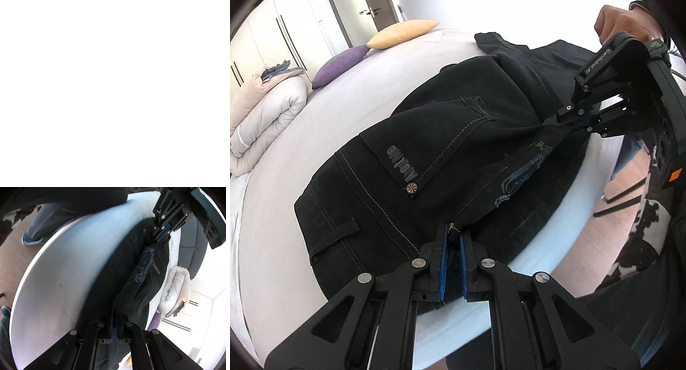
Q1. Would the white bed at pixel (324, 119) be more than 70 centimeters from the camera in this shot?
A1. no

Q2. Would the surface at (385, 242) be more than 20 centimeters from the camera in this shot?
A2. no

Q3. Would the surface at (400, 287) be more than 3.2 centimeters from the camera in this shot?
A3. yes

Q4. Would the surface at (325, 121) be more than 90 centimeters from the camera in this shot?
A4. no

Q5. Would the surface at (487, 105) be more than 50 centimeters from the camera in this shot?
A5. no

